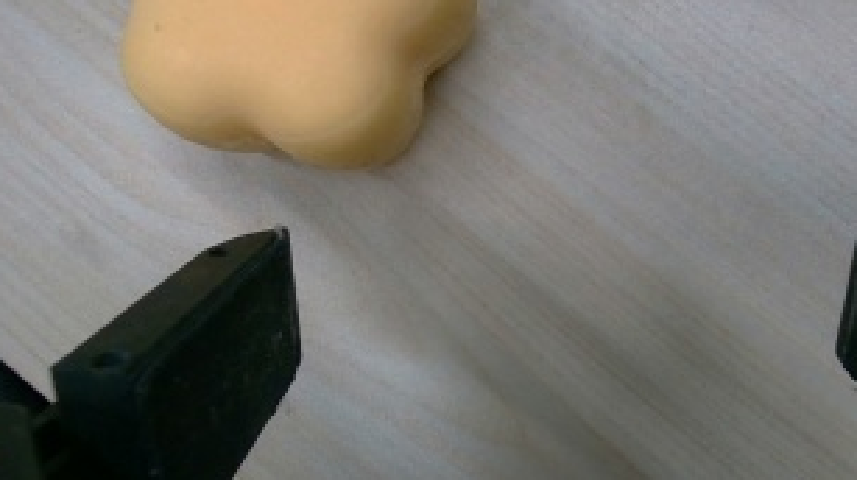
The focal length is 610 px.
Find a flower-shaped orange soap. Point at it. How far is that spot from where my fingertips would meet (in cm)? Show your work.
Where the fingertips would meet: at (563, 252), depth: about 11.2 cm
Flower-shaped orange soap: at (291, 18), depth: about 10.0 cm
Forward = object depth - fingertip depth = 10.0 - 11.2 = -1.2 cm
Right of the fingertips: about -4.6 cm
Down from the fingertips: about -4.0 cm
Total distance = sqrt(forward^2 + right^2 + down^2) = sqrt((-1.2)^2 + (-4.6)^2 + (-4.0)^2) = 6.2 cm
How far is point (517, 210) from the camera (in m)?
0.133
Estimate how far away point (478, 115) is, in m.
0.134
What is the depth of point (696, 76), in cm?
13.2
